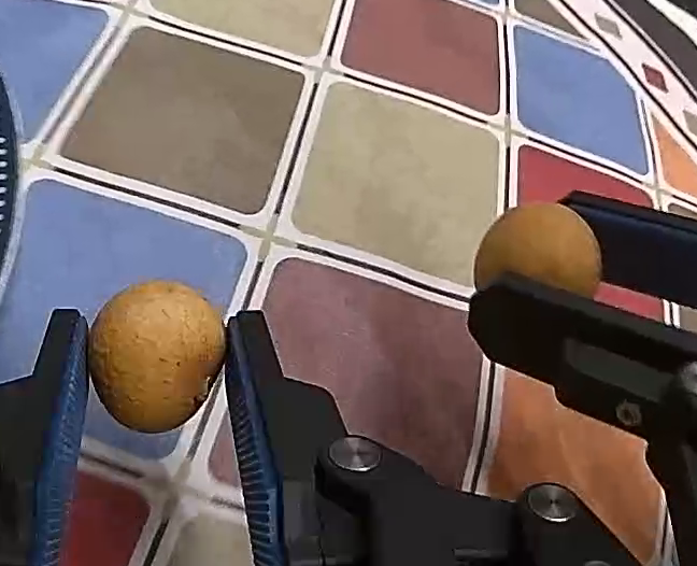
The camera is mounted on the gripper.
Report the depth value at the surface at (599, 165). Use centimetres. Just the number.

25.3

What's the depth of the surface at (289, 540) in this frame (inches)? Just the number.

3.1

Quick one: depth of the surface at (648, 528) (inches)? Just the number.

7.3

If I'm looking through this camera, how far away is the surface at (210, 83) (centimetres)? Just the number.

21.2

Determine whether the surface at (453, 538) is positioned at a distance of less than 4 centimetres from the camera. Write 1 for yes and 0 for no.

0

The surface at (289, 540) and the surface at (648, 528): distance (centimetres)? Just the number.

15.8

